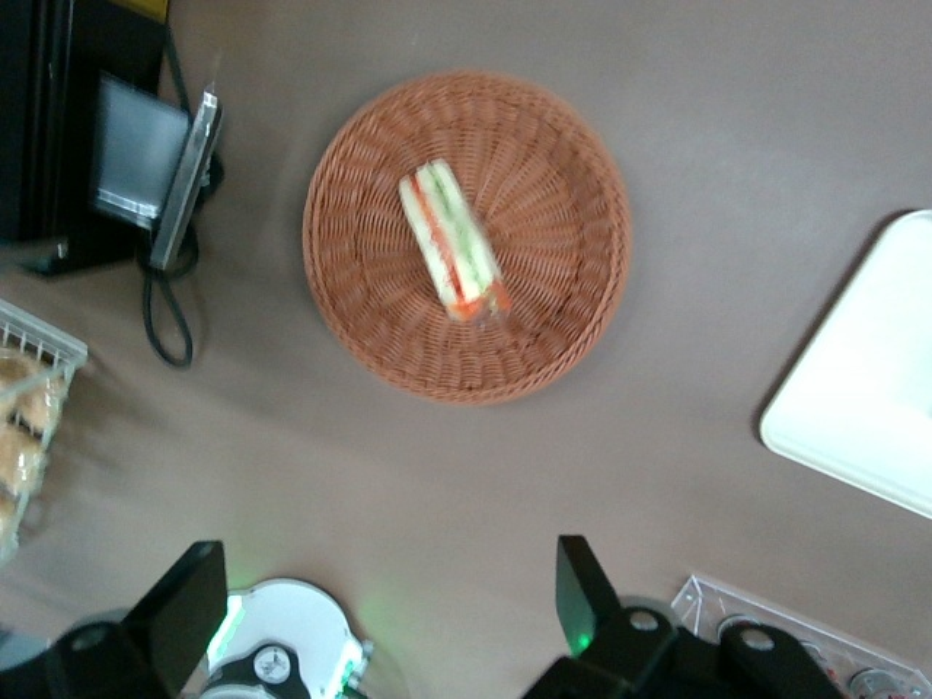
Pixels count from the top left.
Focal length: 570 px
So how far is the sandwich at pixel (455,248) from the basket at pixel (366,300)?
[1] 14.3 centimeters
[2] 6.6 centimeters
[3] 3.0 centimeters
[4] 31.0 centimeters
[1] 14.3 centimeters
Is the basket farther from the camera than the sandwich, or is it the other way around?
[1] the sandwich
[2] the basket
[2] the basket
Quick one: is the basket under 20 centimeters wide?
[1] No
[2] Yes
[1] No
How broad is the sandwich?
[1] 5.2 centimeters
[2] 9.4 centimeters
[1] 5.2 centimeters
